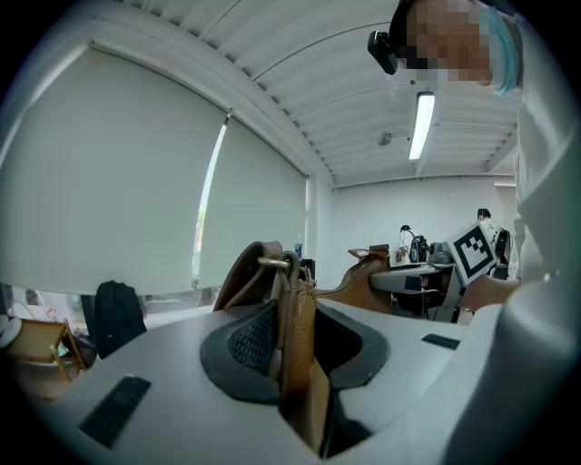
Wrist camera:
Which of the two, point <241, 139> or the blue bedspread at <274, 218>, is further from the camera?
No blue bedspread in view, so I can't say.
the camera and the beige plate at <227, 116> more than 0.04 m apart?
This image doesn't seem to have a beige plate in it.
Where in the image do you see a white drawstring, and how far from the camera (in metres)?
I don't see the white drawstring anywhere in the frame.
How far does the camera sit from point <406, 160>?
2.12 m from the camera.
